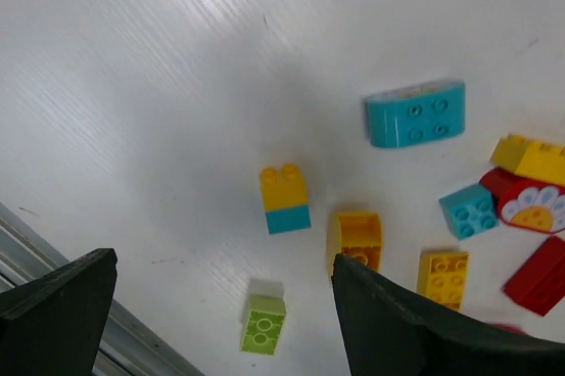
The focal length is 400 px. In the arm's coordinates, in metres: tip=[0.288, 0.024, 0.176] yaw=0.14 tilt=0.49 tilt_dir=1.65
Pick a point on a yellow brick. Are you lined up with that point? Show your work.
Yellow brick: at (531, 158)
Going straight down, the gripper lands at: (224, 152)
Gap right in the image ≈ 0.214 m
Gap up in the image ≈ 0.004 m
Image right, in the arm's axes = (cos(yaw), sin(yaw)) = (cos(0.14), sin(0.14)) = (0.990, 0.140)
Image up, in the arm's axes = (-sin(yaw), cos(yaw)) = (-0.140, 0.990)
Move = gap right × image right + gap up × image up = 0.214 × (0.990, 0.140) + 0.004 × (-0.140, 0.990) = (0.211, 0.034) m
Target = tip + move = (0.288, 0.024) + (0.211, 0.034) = (0.499, 0.058) m
Length of the move = √(0.211² + 0.034²) = 0.214 m
Lined up (within 0.02 m)? 0.214 ≥ 0.02, so no
